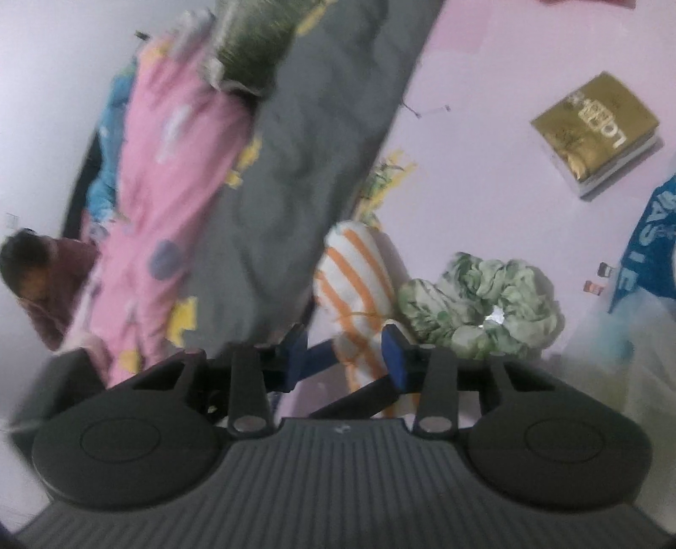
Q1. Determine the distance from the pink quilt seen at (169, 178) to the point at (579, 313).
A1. Just about 46 centimeters.

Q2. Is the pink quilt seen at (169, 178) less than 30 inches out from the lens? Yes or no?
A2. Yes.

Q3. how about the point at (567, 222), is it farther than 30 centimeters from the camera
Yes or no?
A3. No.

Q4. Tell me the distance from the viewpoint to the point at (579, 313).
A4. Around 14 centimeters.

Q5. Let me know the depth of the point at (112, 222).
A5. The point at (112, 222) sits about 98 centimeters away.

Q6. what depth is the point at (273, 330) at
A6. Depth: 27 centimeters.

